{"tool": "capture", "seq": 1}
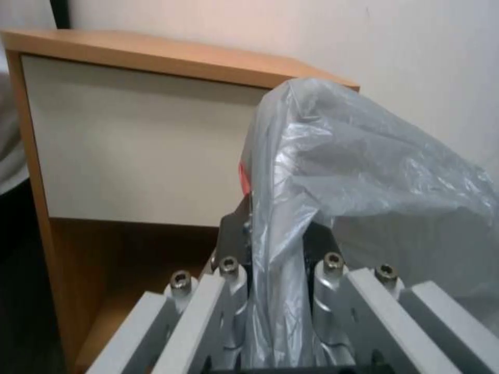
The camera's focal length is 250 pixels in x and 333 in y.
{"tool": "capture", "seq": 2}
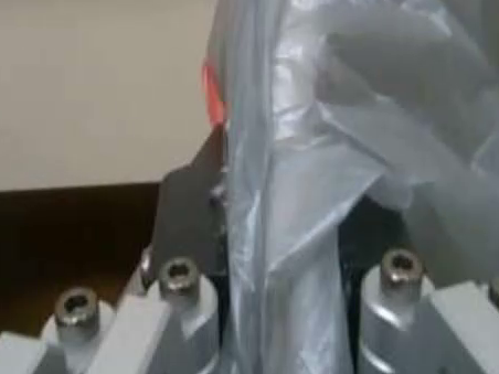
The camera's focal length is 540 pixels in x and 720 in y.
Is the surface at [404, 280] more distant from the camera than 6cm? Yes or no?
Yes
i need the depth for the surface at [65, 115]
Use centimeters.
34.6
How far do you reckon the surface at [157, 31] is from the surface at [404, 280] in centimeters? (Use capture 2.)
27.0
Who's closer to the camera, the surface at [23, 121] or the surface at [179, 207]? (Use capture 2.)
surface at [179, 207]
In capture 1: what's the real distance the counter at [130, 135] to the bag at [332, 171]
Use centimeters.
26.1
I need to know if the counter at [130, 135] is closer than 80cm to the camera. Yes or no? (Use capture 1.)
Yes
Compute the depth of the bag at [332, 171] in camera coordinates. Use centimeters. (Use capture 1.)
13.9
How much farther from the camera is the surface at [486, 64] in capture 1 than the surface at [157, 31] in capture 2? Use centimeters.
31.2
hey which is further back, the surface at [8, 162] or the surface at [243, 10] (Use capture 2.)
surface at [8, 162]
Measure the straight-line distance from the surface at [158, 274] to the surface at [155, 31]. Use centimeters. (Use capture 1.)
41.8
